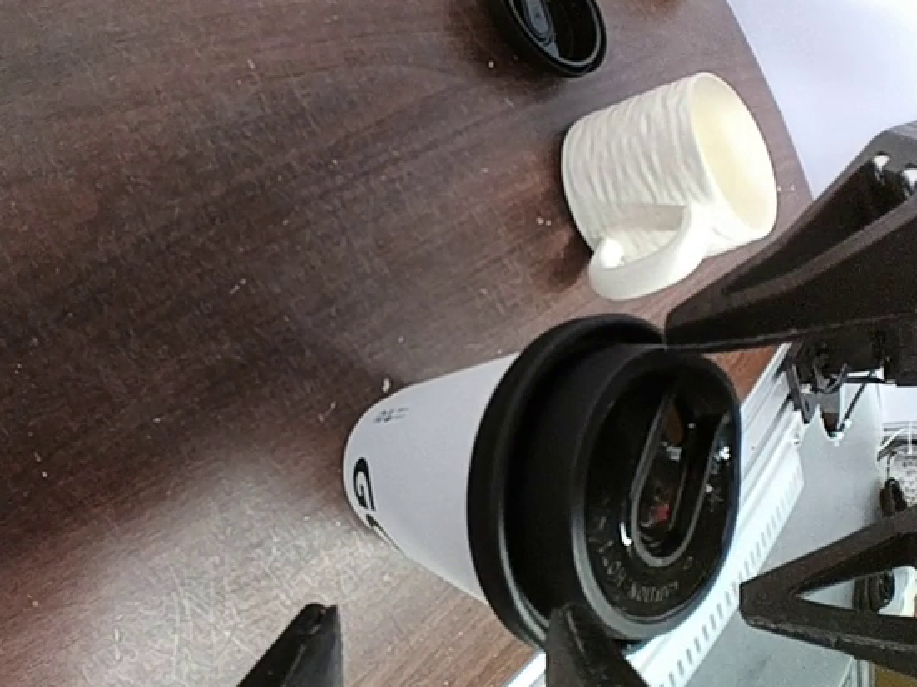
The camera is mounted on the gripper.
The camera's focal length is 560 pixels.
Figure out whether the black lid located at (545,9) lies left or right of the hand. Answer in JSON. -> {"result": "right"}
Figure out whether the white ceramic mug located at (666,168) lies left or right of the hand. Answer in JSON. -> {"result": "right"}
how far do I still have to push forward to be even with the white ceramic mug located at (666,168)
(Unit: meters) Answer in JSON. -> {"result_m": 0.187}
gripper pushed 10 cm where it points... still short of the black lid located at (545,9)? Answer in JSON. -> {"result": true}
